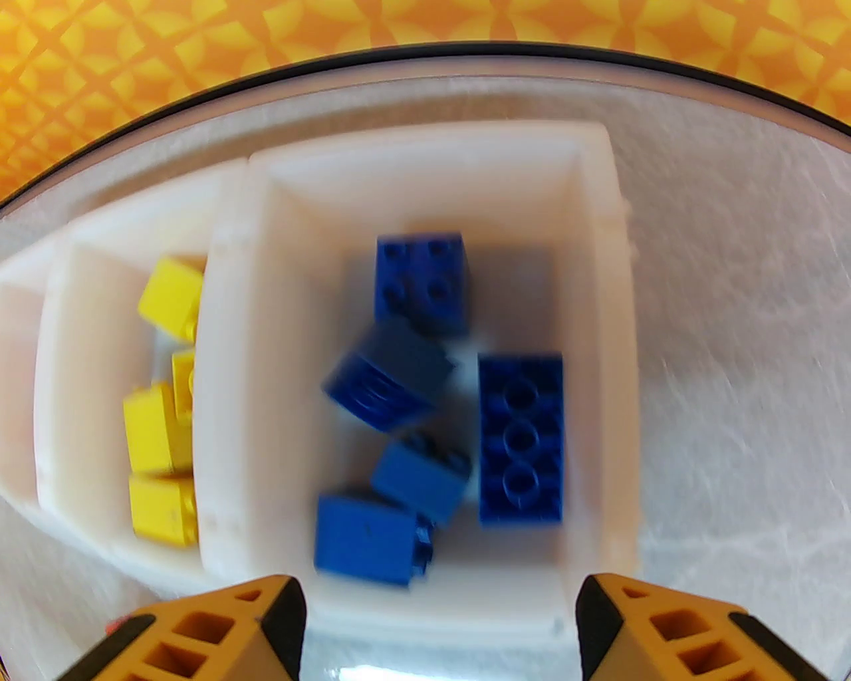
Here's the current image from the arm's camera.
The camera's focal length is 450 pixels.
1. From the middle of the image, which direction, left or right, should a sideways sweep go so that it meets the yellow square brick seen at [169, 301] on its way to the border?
left
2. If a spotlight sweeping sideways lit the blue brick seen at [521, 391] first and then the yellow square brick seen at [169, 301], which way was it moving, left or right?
left
